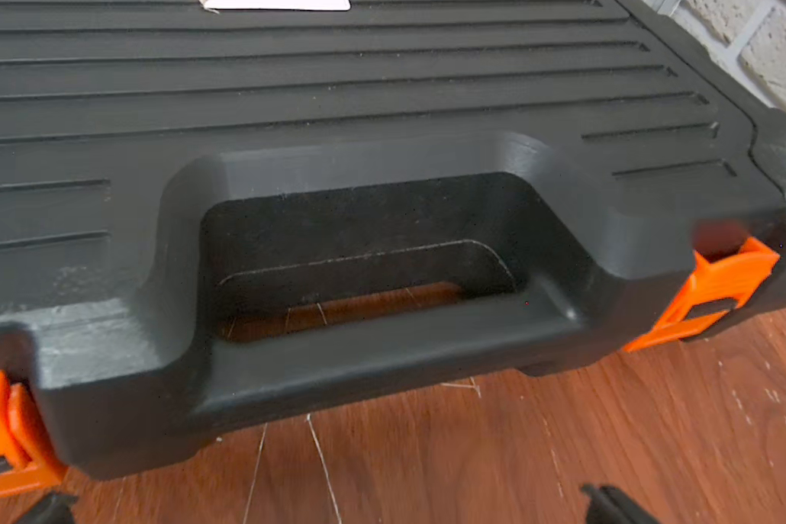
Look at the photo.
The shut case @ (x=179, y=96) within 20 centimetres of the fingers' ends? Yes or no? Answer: yes
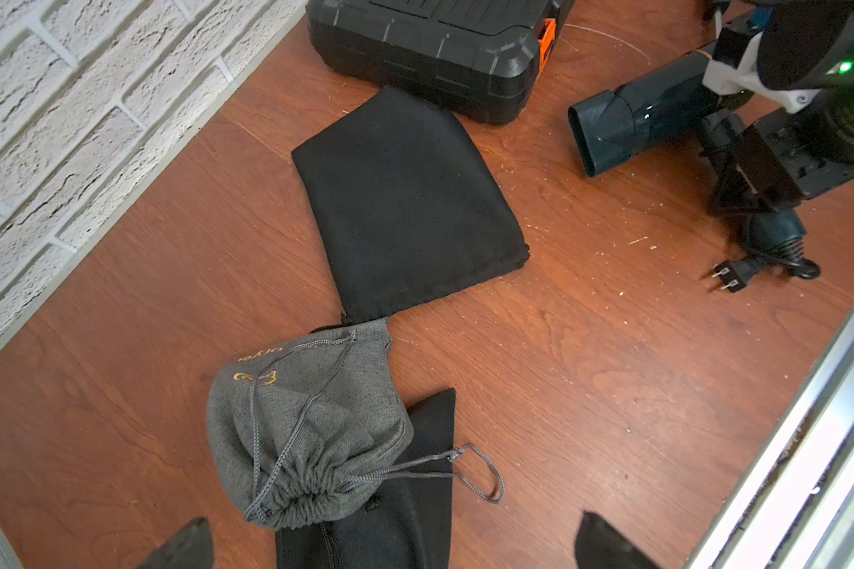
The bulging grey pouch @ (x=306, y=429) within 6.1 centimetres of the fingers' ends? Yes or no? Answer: no
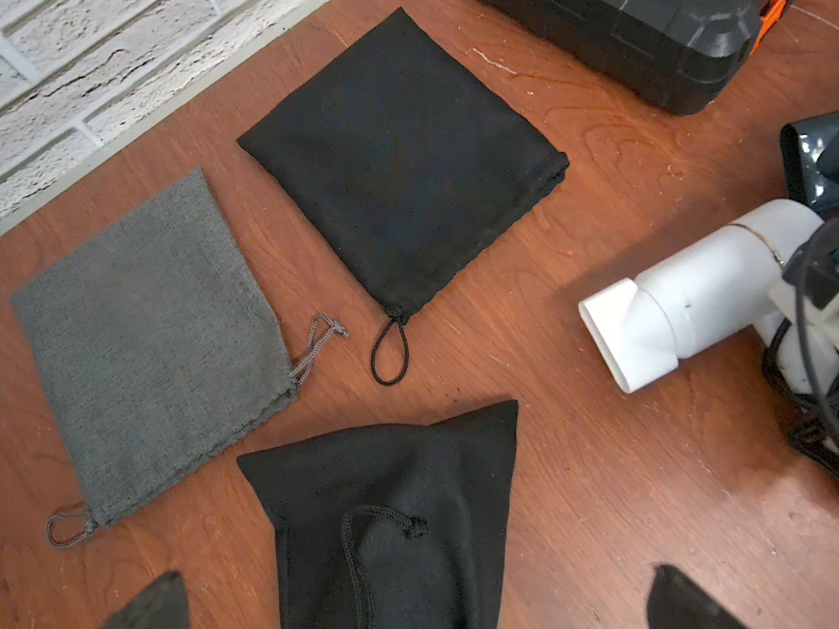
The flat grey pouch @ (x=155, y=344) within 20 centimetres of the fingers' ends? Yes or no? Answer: no
